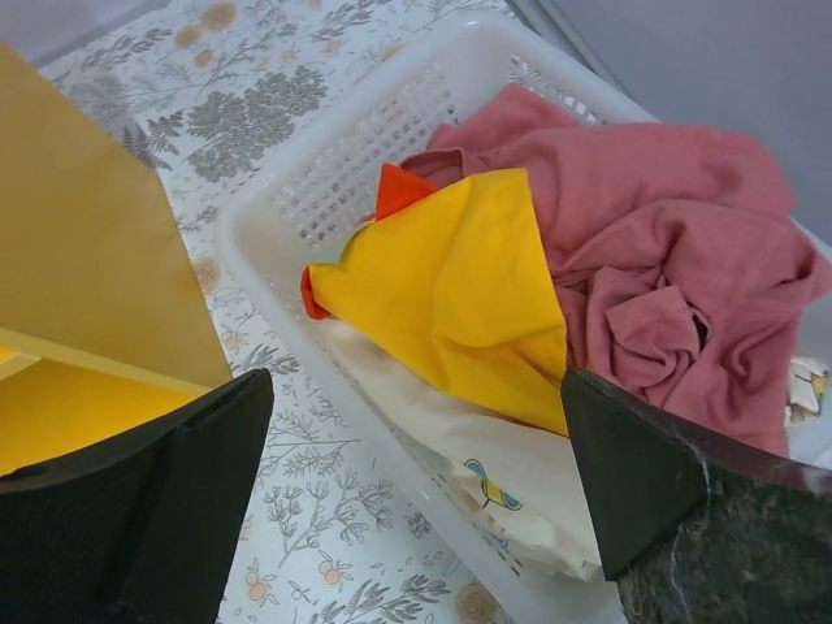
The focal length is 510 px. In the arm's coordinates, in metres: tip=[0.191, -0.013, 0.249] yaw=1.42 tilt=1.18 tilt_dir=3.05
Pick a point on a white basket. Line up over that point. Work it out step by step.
White basket: pixel (307, 195)
Where the gripper would land: (454, 424)
Offset right in the image ≈ -0.110 m
Offset up in the image ≈ 0.171 m
Image right, in the arm's axes = (cos(yaw), sin(yaw)) = (cos(1.42), sin(1.42)) = (0.150, 0.989)
Image up, in the arm's axes = (-sin(yaw), cos(yaw)) = (-0.989, 0.150)
Move = offset right · image right + offset up · image up = -0.110 · (0.150, 0.989) + 0.171 · (-0.989, 0.150) = (-0.186, -0.083) m
New position = tip + move = (0.191, -0.013) + (-0.186, -0.083) = (0.005, -0.096) m
Distance to move = √((-0.186)² + (-0.083)²) = 0.204 m
Lined up already (within 0.02 m)? 0.204 ≥ 0.02, so no
